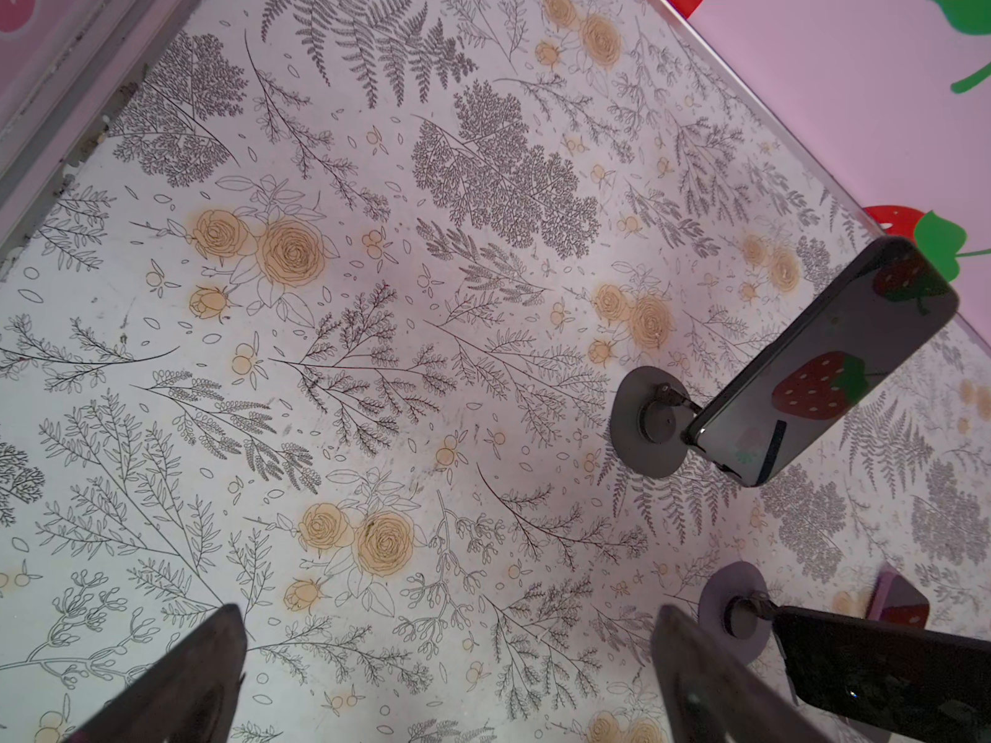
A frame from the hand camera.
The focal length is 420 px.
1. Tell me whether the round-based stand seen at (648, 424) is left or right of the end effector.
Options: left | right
right
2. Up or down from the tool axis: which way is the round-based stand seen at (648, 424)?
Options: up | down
down
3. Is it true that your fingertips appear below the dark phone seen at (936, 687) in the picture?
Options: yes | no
no
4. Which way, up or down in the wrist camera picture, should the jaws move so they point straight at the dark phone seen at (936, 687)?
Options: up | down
down
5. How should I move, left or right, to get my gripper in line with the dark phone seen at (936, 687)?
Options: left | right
right
